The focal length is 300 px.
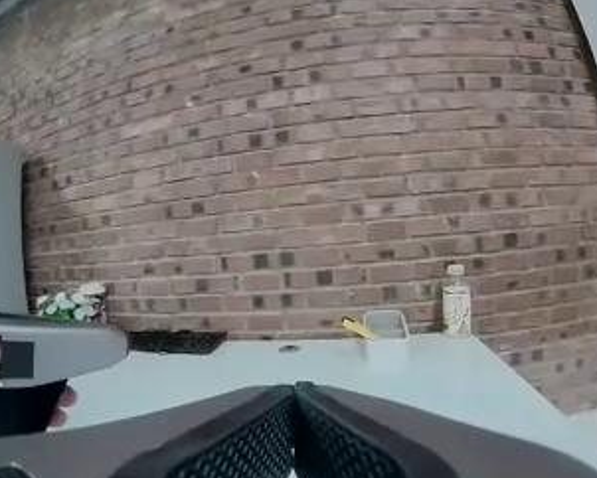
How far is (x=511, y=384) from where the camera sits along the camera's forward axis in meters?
0.424

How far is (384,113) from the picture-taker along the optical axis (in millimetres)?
770

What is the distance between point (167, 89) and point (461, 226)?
98.2cm

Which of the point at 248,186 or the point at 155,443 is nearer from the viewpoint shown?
the point at 155,443

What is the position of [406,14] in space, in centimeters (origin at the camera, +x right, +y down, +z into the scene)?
(32.6, -67.7, 74.9)

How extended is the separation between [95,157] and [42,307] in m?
0.531

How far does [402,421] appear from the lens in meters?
0.077

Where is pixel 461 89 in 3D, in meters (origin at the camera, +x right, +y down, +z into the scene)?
(0.462, -0.422, 0.735)

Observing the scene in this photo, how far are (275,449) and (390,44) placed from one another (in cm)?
96.6

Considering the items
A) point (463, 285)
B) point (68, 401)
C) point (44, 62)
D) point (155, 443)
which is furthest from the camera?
point (44, 62)

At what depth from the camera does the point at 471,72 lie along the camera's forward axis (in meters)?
0.728

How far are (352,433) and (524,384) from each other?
21.30 inches

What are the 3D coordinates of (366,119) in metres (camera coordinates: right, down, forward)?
(0.187, -0.328, 0.777)

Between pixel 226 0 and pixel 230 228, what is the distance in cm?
76.9

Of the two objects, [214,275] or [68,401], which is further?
[214,275]

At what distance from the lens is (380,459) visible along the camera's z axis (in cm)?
6.1

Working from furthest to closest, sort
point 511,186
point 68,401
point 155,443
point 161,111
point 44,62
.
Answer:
point 44,62
point 161,111
point 511,186
point 68,401
point 155,443

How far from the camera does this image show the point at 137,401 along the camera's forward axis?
1.620 ft

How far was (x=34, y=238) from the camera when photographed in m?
0.967

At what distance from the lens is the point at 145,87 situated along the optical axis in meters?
0.878

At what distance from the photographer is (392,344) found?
572 millimetres

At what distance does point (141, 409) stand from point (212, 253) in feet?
1.542

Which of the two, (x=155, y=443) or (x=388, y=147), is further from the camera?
(x=388, y=147)
